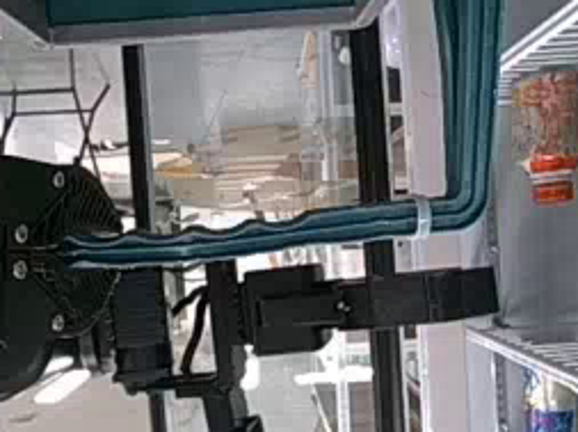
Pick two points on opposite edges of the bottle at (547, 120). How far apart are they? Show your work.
Actual span ≈ 13.0 cm
Edge pixels: (545, 70), (552, 205)
Apparent span = √((552 − 545)² + (205 − 70)²) = 135 px
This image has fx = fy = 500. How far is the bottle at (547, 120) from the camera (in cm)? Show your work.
Depth = focal length × actual span / apparent span = 500 × 13.0 / 135 = 48.1 cm
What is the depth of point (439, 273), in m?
0.276
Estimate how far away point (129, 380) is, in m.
0.346
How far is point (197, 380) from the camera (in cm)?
34.0
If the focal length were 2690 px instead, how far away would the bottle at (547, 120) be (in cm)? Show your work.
Depth = focal length × actual span / apparent span = 2690 × 13.0 / 135 = 259.0 cm
